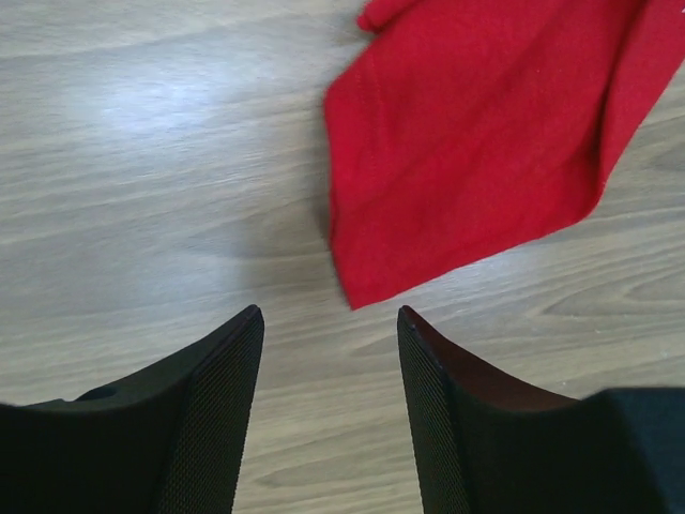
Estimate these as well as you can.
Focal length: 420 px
* **sideways move to the red cloth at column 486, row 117 (inches; use signs: + is right):** 2.5
* **the red cloth forward distance from tips along the tool axis (inches):** 2.7
